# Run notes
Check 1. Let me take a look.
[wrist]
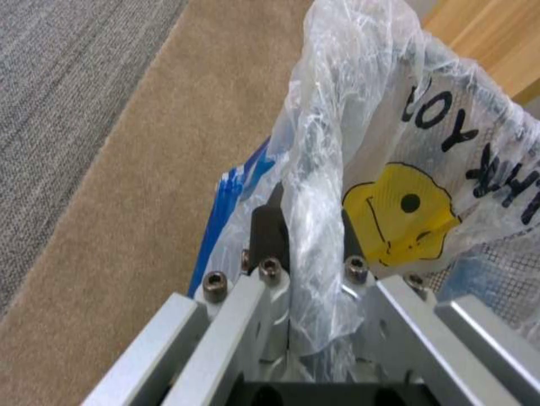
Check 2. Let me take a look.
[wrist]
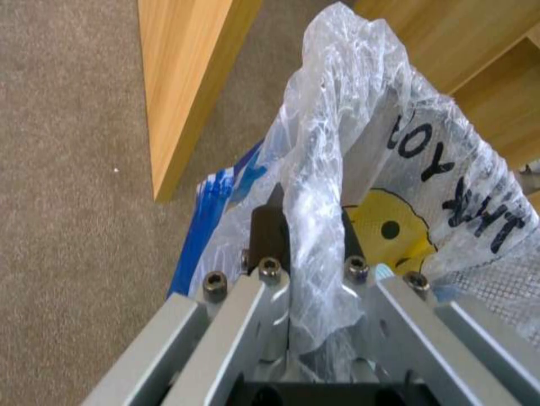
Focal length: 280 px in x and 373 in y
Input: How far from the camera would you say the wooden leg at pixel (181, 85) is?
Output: About 373 mm.
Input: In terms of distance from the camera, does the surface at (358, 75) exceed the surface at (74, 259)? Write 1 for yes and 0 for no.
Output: 0
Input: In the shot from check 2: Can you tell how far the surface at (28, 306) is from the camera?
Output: About 350 mm.
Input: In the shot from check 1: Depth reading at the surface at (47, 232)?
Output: About 393 mm.
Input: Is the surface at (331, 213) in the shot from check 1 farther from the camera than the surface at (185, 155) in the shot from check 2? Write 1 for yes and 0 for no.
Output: 0
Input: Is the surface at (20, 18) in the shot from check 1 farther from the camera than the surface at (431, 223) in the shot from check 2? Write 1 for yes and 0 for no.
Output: 1
